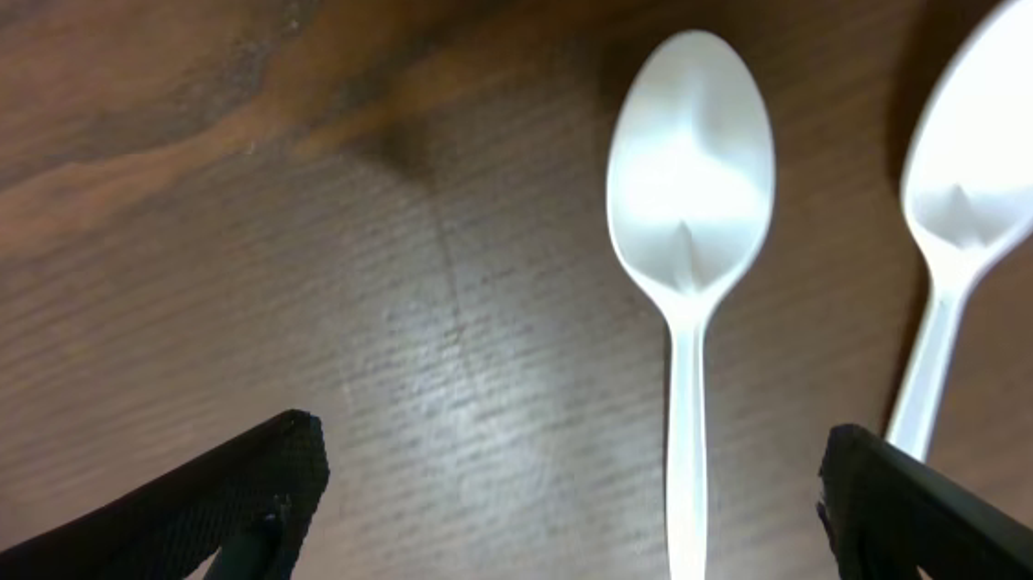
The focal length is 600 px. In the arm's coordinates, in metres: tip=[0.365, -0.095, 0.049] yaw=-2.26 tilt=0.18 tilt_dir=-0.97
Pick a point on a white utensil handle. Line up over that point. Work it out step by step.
White utensil handle: pixel (687, 479)
Spot straight below the gripper: (558, 321)
Error right in the image ≈ 0.036 m
Error up in the image ≈ -0.049 m
Image right, in the arm's axes = (cos(yaw), sin(yaw)) = (cos(-2.26), sin(-2.26)) = (-0.636, -0.772)
Image up, in the arm's axes = (-sin(yaw), cos(yaw)) = (0.772, -0.636)
Move = error right × image right + error up × image up = 0.036 × (-0.636, -0.772) + (-0.049) × (0.772, -0.636) = (-0.061, 0.003) m
New position = tip + move = (0.365, -0.095) + (-0.061, 0.003) = (0.304, -0.092) m
Distance to move = √((-0.061)² + 0.003²) = 0.061 m
Lined up to begin with (within 0.02 m)? 0.061 ≥ 0.02, so no
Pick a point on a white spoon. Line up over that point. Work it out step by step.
White spoon: pixel (1004, 127)
Spot straight below the gripper: (558, 321)
Error right in the image ≈ 0.099 m
Error up in the image ≈ 0.051 m
Image right, in the arm's axes = (cos(yaw), sin(yaw)) = (cos(-2.26), sin(-2.26)) = (-0.636, -0.772)
Image up, in the arm's axes = (-sin(yaw), cos(yaw)) = (0.772, -0.636)
Move = error right × image right + error up × image up = 0.099 × (-0.636, -0.772) + 0.051 × (0.772, -0.636) = (-0.024, -0.109) m
New position = tip + move = (0.365, -0.095) + (-0.024, -0.109) = (0.341, -0.204) m
Distance to move = √((-0.024)² + (-0.109)²) = 0.112 m
Lined up to begin with (within 0.02 m)? 0.112 ≥ 0.02, so no
